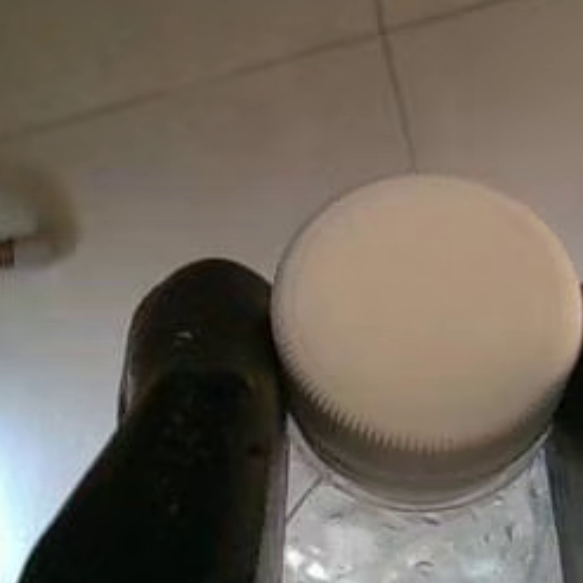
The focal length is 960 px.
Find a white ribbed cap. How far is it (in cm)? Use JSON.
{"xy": [426, 303], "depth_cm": 8.4}
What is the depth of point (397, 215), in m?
0.09
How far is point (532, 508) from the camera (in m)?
0.10
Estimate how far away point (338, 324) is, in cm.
8.3
